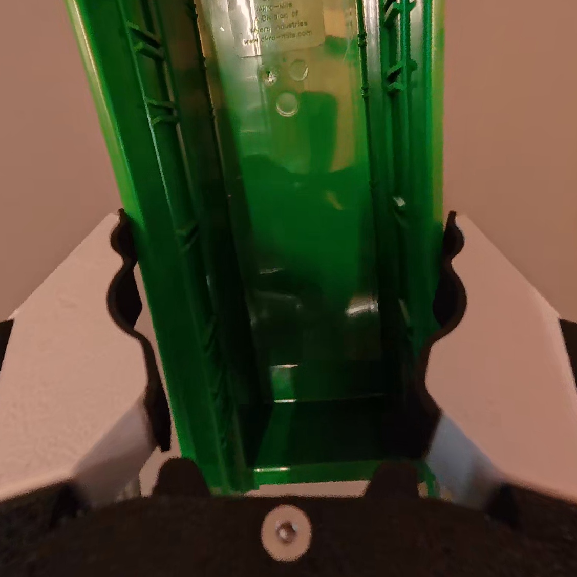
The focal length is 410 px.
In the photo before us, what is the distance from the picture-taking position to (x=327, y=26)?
16.5 cm

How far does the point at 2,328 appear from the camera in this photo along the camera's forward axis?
8.5 cm

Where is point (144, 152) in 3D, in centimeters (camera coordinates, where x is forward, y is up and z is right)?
(13.0, 4.5, -4.7)

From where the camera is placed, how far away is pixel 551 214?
276 mm

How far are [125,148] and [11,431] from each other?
0.276 ft

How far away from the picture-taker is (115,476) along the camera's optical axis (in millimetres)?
69

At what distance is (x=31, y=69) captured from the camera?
0.263m

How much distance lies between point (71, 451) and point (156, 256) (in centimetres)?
8.0

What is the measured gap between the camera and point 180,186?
0.151 m

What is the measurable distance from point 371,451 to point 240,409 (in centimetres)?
6.5

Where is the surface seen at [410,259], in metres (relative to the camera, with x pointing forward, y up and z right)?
(0.147, 0.011, 0.043)

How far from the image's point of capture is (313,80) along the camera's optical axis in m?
0.173

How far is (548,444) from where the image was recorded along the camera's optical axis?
0.067 meters

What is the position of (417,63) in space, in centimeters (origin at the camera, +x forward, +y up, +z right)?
(11.7, 6.8, 3.8)

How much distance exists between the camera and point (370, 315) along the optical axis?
21.2cm
